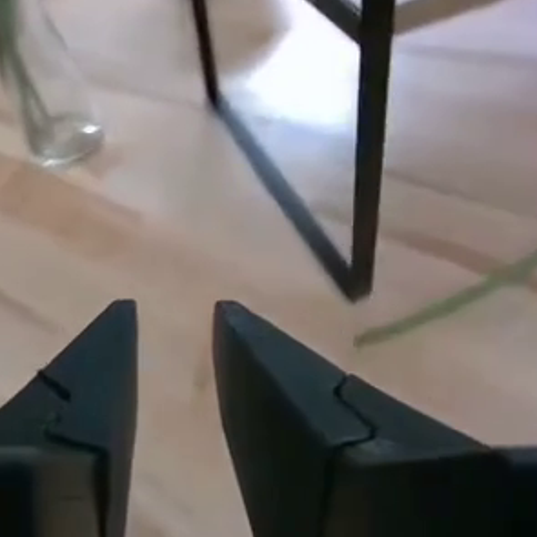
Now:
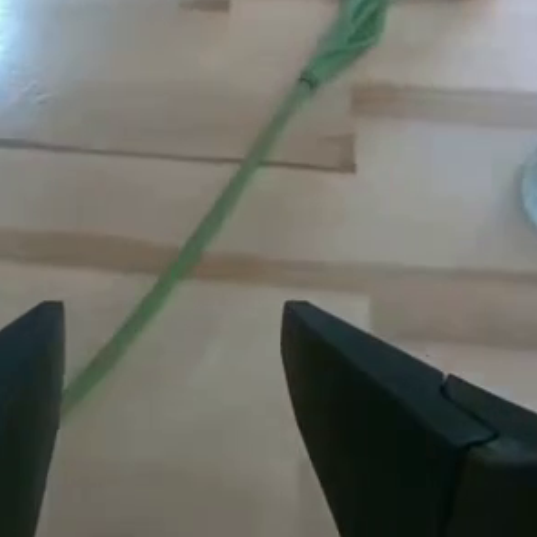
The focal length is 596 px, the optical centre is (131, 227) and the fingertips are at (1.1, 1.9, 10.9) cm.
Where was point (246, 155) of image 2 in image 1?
out of view
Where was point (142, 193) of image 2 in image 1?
[493, 229]
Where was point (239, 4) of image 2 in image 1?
out of view
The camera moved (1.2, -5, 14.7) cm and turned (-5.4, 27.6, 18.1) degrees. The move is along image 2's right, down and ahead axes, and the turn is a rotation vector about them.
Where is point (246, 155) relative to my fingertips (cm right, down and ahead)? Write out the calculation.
Same point in image 1: out of view, so can't triangulate
Depth ≈ 19.6 cm
Right of the camera = (x − centre x) × depth / focal length = (246 − 131) × 19.6 / 596 = 3.8 cm
Down from the camera = (y − centre y) × depth / focal length = (155 − 227) × 19.6 / 596 = -2.4 cm
Offset = (right, down, depth) − fingertips = (3.8, -2.4, 19.6) − (1.1, 1.9, 10.9) = (2.7, -4.3, 8.7) cm
Between the fingers? no
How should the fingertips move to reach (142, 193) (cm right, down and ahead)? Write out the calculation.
Same point in image 1: (493, 229)
Lens distortion: small
Corrected for the turn = (493, 229) rotated by (5.4, -27.6, -18.1) degrees = (152, 120)
Shift in y = 120 − 193 = -73 px
Pixels from centre = 120 − 227 = -107 px
Depth = (focal length × move down − pixels from centre × move ahead) / shift = (596 × (-5) − (-107) × 14.7) / (-73) = (-2980 − (-1572.9)) / (-73) = -1407.1 / (-73) = 19.3 cm
Right of the camera = (x − centre x) × depth / focal length = (142 − 131) × 19.3 / 596 = 0.4 cm
Down from the camera = (y − centre y) × depth / focal length = (193 − 227) × 19.3 / 596 = -1.1 cm
Offset = (right, down, depth) − fingertips = (0.4, -1.1, 19.3) − (1.1, 1.9, 10.9) = (-0.7, -3.0, 8.4) cm
Between the fingers? no
